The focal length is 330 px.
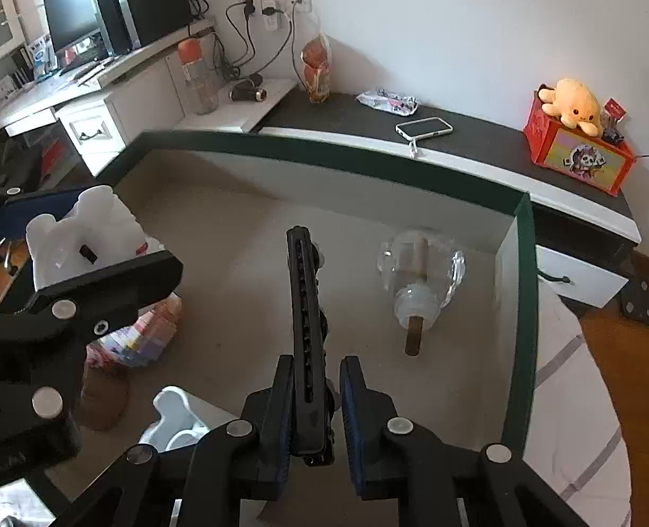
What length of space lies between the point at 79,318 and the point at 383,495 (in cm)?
8.8

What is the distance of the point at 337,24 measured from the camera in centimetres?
82.0

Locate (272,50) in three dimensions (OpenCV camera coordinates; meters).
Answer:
(-0.170, -0.733, 0.938)

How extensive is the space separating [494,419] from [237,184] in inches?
8.52

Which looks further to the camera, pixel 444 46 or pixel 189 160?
pixel 444 46

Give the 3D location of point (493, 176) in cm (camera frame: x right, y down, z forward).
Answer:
(42.4, -22.4, 72.7)

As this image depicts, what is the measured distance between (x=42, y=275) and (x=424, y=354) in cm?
17.1

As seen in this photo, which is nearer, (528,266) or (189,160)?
(528,266)

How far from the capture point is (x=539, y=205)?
0.694 m

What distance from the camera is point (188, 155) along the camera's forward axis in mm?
223

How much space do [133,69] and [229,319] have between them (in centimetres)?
90.9

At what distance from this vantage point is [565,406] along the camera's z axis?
130 mm

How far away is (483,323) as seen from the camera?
6.41 inches

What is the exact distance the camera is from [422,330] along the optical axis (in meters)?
0.147

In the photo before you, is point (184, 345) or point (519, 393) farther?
point (184, 345)

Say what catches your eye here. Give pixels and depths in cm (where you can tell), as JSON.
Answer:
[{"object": "black comb-like strip", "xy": [306, 334], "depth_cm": 11.2}, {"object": "clear bottle", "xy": [421, 265]}]

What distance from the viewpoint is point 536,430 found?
12.6 cm

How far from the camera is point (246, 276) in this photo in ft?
0.633
